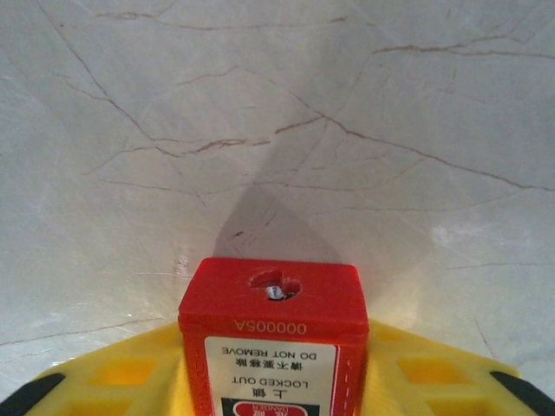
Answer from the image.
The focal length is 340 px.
3D distance between the red padlock at 273,313 and the spot at 236,149 - 3.5 centimeters
lens-to-red padlock at 273,313 distance - 6.6 centimeters
distance from camera to the spot at 496,98 - 6.4 centimeters
measured depth of the spot at 236,149 - 7.3 centimeters
d(the spot at 345,176, the spot at 160,236) - 4.7 centimeters
